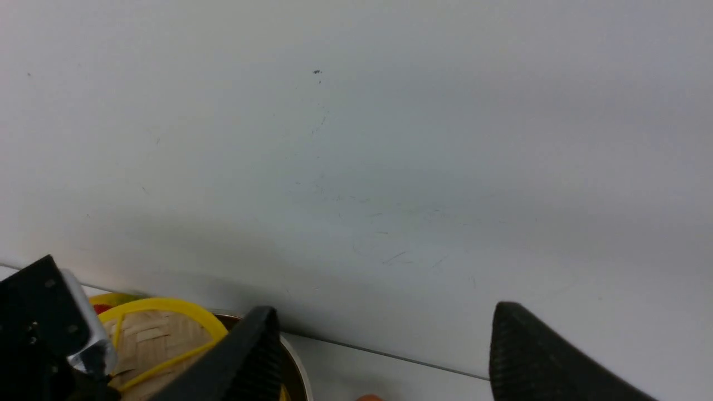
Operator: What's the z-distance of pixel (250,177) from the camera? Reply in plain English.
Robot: The camera sees pixel (250,177) at a depth of 445 mm.
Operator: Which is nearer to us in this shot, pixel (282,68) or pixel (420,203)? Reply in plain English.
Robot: Of pixel (282,68) and pixel (420,203), the one in front from the camera's view is pixel (282,68).
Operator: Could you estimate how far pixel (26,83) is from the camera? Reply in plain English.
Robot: Looking through the camera, pixel (26,83) is about 425 mm away.
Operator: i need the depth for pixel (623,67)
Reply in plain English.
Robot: Pixel (623,67) has a depth from the camera of 300 mm.
